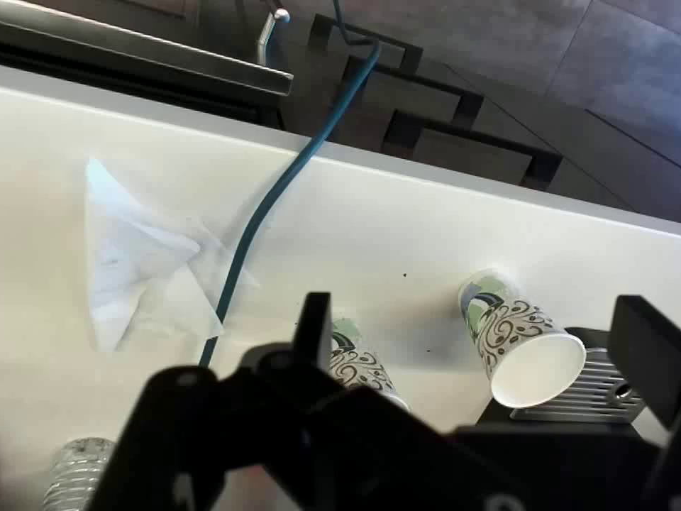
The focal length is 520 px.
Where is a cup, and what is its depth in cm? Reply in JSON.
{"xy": [533, 355], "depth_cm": 44.3}
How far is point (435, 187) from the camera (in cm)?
45.0
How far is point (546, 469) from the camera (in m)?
0.086
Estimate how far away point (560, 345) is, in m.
0.440
